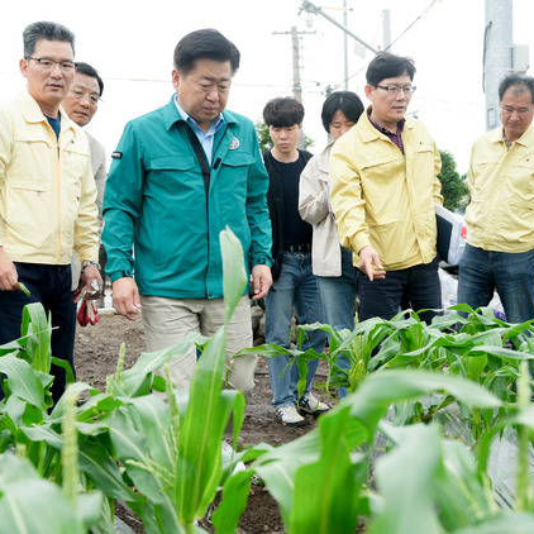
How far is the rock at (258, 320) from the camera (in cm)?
624.0
